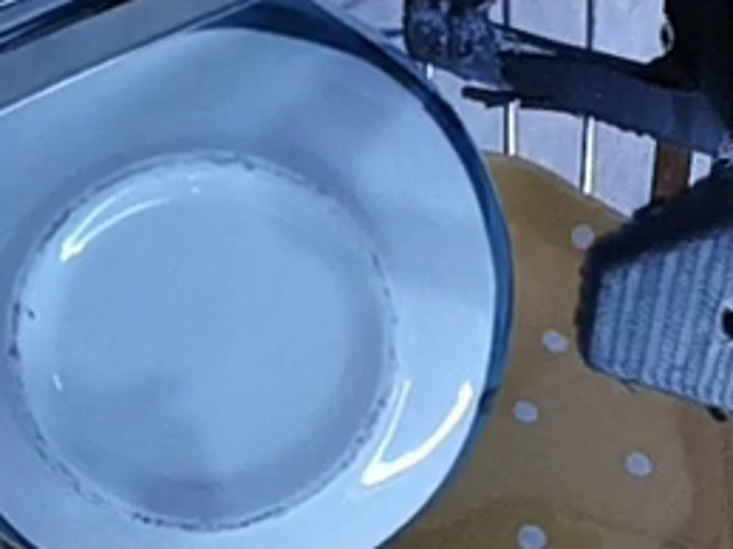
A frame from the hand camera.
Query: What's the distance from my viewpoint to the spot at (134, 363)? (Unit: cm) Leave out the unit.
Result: 14.0
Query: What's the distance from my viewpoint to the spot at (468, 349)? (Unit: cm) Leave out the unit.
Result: 15.6
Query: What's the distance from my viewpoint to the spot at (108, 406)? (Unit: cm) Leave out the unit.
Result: 14.0
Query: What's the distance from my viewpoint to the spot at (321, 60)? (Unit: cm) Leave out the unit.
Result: 14.7
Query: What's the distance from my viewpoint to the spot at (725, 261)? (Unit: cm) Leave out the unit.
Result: 9.9
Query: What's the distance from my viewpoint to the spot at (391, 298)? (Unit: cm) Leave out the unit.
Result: 14.5
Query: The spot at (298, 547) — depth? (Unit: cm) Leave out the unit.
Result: 15.6
